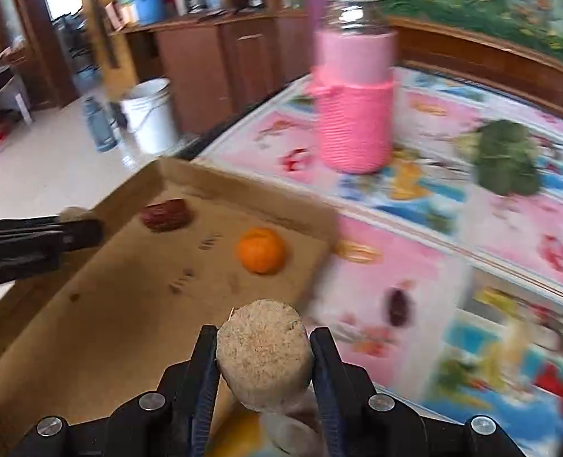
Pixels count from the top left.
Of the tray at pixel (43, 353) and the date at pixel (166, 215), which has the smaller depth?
tray
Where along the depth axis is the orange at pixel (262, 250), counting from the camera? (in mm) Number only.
250
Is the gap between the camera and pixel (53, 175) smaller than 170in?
yes
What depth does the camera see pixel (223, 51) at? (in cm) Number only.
134.0
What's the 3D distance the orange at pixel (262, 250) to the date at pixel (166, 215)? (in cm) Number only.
10.3
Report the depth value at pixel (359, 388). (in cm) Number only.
8.0
